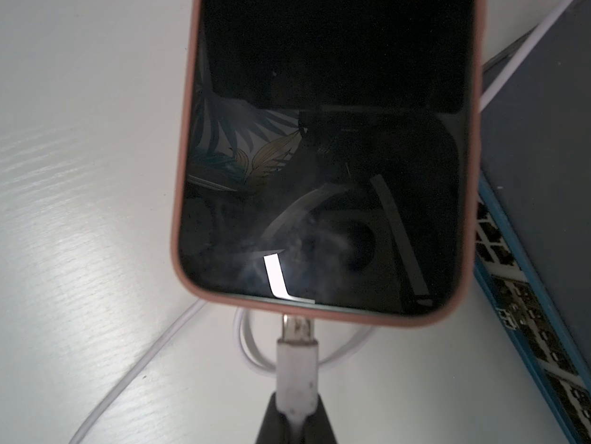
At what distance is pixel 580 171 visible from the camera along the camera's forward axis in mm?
161

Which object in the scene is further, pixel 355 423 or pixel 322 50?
pixel 355 423

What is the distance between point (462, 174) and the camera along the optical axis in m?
0.072

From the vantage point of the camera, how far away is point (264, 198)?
0.078 metres

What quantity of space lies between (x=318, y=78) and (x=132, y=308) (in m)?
0.142

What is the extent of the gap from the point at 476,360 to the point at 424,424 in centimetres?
5.0

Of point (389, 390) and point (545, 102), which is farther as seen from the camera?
point (389, 390)

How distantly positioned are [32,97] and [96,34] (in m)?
0.042

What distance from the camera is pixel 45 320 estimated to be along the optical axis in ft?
0.504

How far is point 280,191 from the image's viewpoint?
78 millimetres

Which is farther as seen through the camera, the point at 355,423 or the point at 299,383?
the point at 355,423

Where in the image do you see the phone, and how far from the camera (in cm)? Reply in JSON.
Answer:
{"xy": [329, 117], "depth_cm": 7.7}

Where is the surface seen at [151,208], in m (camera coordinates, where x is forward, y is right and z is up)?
(0.163, -0.074, 0.006)

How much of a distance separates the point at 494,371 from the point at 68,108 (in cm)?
28.1

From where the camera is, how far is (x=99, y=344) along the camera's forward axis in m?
0.158

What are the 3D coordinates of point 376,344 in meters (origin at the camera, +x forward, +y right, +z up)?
(0.188, 0.048, -0.067)

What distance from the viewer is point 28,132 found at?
0.154 meters

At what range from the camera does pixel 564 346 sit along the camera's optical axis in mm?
166

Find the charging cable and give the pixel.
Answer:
[297,370]
